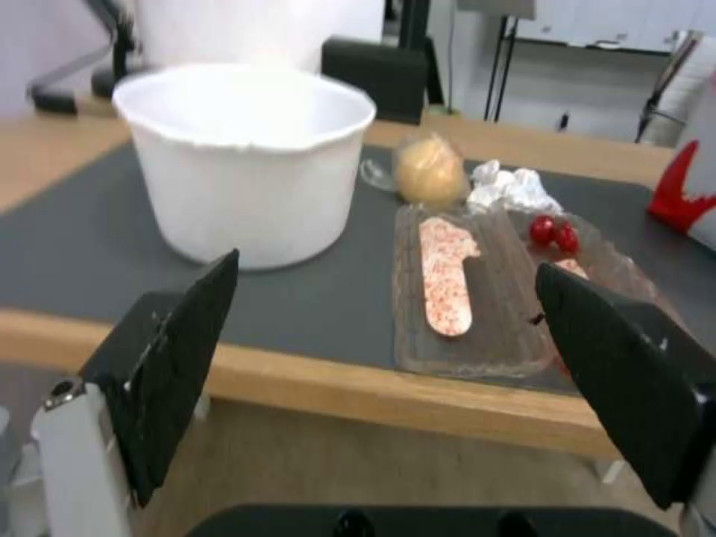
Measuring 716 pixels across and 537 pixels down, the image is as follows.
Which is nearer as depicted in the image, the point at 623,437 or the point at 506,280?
the point at 623,437

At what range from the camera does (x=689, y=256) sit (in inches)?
16.06

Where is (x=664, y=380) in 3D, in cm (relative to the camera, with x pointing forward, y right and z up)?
(7.4, 6.3, -1.7)

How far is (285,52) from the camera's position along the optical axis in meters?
0.79

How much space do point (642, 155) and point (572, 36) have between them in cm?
238.2

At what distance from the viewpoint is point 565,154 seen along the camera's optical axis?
66.0 cm

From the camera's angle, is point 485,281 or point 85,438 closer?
point 85,438

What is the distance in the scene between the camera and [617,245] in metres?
0.41

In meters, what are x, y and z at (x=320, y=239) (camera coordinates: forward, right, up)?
(0.315, -0.032, 0.021)

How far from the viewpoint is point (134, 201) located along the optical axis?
0.36 meters

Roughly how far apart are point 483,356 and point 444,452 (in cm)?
98.0

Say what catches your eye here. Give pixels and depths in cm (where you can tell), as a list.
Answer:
- clear clamshell tray [477, 300]
- white bowl [247, 159]: 24.6 cm
- crumpled tissue [511, 186]: 44.0 cm

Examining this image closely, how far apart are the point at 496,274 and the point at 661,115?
7.553 ft

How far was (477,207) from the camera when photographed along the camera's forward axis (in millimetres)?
402

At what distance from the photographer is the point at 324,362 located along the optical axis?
24.8 centimetres

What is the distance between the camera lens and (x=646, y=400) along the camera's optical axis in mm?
78

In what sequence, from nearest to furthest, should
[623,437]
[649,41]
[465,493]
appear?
[623,437] < [465,493] < [649,41]

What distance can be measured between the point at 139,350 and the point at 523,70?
131.68 inches
